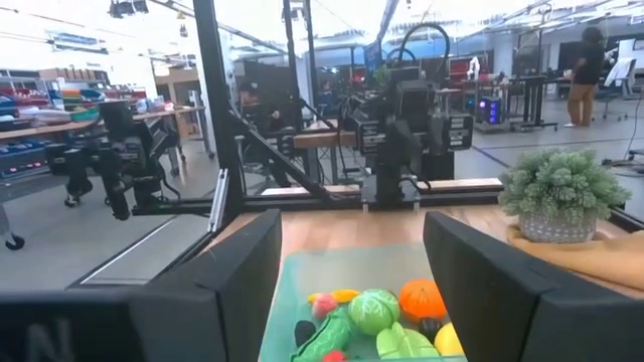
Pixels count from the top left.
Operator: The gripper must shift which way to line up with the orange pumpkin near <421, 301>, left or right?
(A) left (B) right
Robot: B
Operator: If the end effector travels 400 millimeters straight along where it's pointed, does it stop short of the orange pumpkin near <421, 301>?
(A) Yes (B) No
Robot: B
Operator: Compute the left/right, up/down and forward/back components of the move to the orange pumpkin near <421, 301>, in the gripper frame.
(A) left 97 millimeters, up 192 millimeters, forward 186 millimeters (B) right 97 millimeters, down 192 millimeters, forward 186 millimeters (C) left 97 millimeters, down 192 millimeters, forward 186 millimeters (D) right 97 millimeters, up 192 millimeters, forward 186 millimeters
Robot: B
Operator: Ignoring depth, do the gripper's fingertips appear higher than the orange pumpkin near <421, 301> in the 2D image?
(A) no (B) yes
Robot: B
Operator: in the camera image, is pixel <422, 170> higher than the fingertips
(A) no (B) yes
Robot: B
